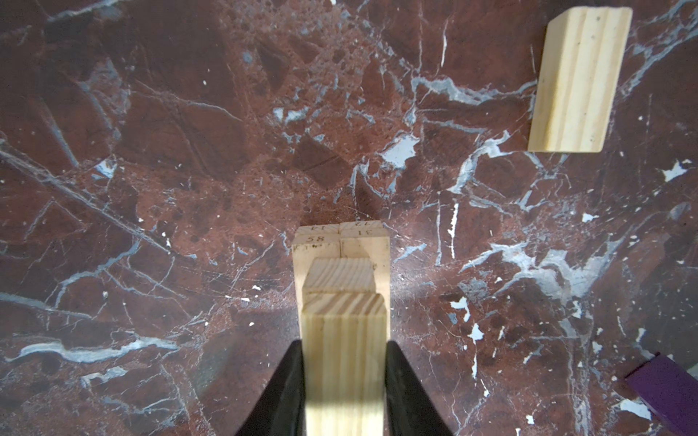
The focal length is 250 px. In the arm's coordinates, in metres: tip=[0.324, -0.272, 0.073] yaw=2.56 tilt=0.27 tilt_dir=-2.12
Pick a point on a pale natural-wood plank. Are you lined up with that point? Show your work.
Pale natural-wood plank: at (344, 359)
Where the gripper would land: (345, 358)
Gap right in the picture ≈ 0.000 m
Gap up in the picture ≈ 0.011 m
Picture right, in the arm's axes = (cos(yaw), sin(yaw)) = (cos(2.56), sin(2.56)) = (-0.836, 0.549)
Picture up, in the arm's axes = (-sin(yaw), cos(yaw)) = (-0.549, -0.836)
Move = gap right * picture right + gap up * picture up = 0.000 * (-0.836, 0.549) + 0.011 * (-0.549, -0.836) = (-0.006, -0.009) m
Target = tip + move = (0.324, -0.272) + (-0.006, -0.009) = (0.318, -0.281) m
Length of the move = sqrt((-0.006)^2 + (-0.009)^2) = 0.011 m
Lined up (within 0.02 m)? 0.011 < 0.02, so yes
